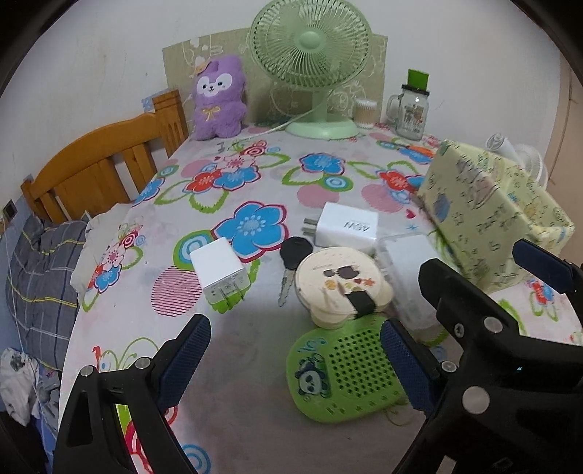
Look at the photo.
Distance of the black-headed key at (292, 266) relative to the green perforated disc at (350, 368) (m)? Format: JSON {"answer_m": 0.102}
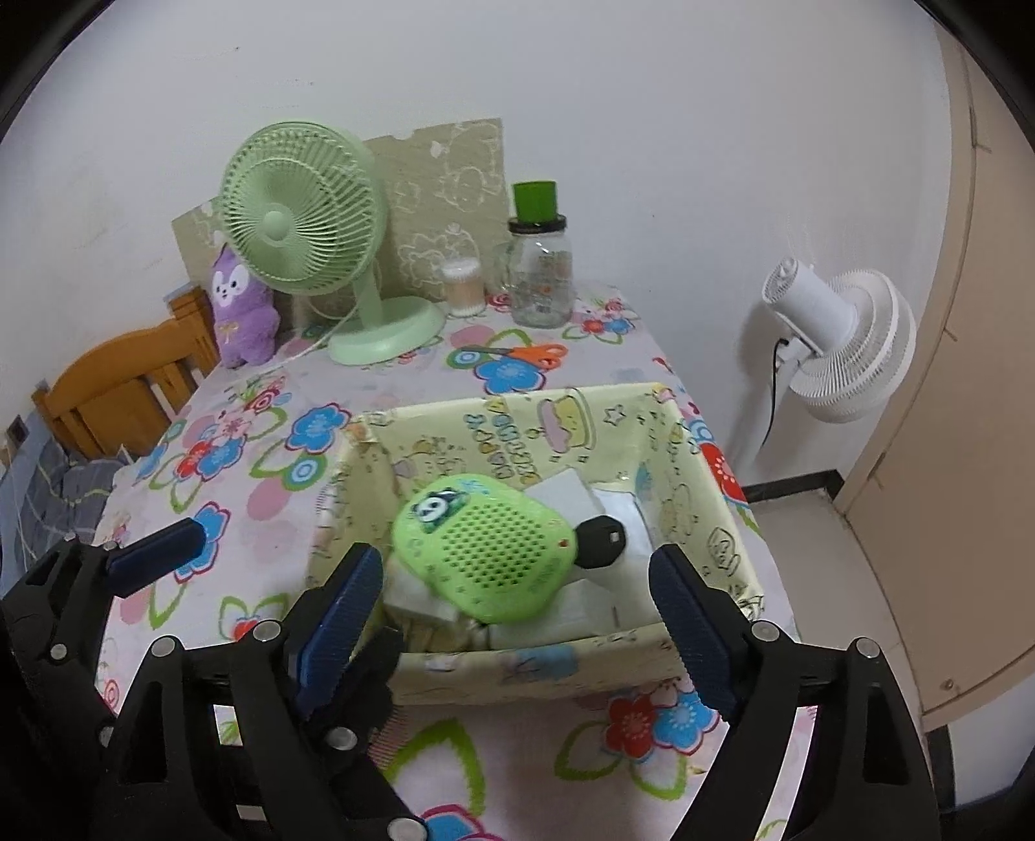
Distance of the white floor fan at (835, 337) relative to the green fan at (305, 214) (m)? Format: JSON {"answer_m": 0.727}
